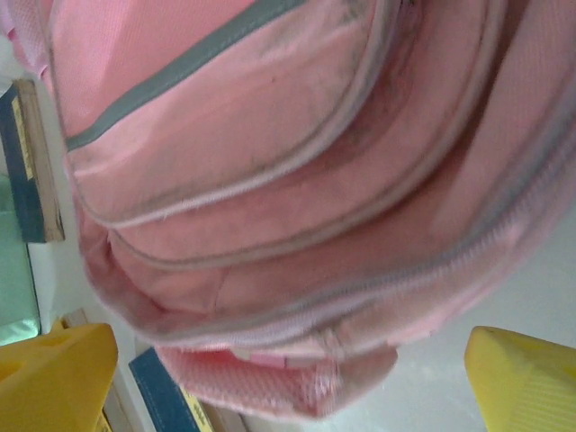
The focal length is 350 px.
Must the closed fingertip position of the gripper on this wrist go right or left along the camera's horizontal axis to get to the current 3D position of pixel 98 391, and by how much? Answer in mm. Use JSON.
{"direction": "left", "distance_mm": 49}

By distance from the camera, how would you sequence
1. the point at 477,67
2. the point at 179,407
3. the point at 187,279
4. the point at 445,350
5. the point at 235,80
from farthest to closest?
the point at 179,407, the point at 187,279, the point at 445,350, the point at 235,80, the point at 477,67

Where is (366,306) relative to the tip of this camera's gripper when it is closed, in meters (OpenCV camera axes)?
(0.023, -0.006, 0.014)

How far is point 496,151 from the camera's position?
0.285ft

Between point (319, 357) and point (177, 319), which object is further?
point (177, 319)

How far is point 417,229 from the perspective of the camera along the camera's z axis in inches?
4.10

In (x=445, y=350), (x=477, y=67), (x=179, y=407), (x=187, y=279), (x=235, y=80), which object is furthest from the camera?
(x=179, y=407)

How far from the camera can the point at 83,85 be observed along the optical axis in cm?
20.1

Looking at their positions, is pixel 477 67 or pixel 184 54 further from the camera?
pixel 184 54

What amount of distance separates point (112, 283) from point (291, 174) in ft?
0.489

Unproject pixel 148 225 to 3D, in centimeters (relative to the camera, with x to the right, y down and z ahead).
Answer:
(-7.7, 0.5, 19.7)

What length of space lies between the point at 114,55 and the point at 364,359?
185 mm

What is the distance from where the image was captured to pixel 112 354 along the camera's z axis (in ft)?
0.308

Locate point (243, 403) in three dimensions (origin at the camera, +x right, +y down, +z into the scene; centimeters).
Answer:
(-1.8, 7.8, 14.6)

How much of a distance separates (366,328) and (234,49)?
0.332 ft

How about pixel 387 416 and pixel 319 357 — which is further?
pixel 387 416

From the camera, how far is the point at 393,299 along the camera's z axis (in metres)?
0.104

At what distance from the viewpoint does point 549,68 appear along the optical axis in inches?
3.20

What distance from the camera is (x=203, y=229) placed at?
0.543 ft

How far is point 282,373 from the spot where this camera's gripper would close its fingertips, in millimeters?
48

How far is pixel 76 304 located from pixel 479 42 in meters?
0.472

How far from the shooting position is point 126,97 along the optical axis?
0.560 feet

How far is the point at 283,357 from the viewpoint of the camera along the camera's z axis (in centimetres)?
13.3

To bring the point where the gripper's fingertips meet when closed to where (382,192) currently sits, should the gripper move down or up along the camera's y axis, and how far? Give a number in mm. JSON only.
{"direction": "up", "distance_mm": 41}

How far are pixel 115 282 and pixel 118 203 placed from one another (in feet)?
0.193

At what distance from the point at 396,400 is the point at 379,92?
5.83 inches

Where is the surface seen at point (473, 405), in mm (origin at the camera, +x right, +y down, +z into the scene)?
(82, 82, 152)
